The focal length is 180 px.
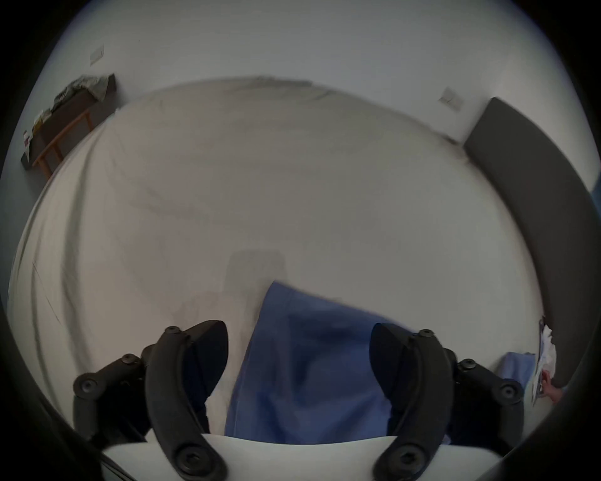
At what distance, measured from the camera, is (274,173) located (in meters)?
0.216

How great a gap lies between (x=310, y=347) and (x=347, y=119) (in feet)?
1.624

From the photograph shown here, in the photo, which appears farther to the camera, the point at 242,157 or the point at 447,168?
the point at 447,168

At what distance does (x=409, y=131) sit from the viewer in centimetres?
48.2

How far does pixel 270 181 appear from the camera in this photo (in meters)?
0.206

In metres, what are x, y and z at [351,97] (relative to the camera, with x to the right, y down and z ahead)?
(0.215, -0.617, 0.582)

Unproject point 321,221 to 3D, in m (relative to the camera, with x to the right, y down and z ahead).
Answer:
(0.022, -0.021, 0.186)

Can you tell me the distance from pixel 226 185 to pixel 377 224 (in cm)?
18.4

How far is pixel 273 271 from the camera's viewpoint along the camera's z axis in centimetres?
14.8

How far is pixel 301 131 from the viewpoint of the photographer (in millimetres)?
296

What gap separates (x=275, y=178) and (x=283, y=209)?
2.06 inches

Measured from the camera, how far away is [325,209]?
196 mm

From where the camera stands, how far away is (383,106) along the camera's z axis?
0.650 meters

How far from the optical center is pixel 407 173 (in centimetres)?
28.8

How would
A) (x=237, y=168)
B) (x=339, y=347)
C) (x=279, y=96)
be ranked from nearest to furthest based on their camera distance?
(x=339, y=347)
(x=237, y=168)
(x=279, y=96)

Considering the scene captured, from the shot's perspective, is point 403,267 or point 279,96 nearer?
point 403,267

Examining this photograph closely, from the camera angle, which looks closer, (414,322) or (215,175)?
(414,322)

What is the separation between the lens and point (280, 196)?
195mm

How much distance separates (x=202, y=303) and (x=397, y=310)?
172 mm

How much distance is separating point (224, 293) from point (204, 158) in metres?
0.195

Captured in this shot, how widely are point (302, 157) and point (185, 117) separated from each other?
1.043 feet

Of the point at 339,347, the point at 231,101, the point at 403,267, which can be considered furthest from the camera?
the point at 231,101

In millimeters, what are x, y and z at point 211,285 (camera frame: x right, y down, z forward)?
(-73, 36, 132)
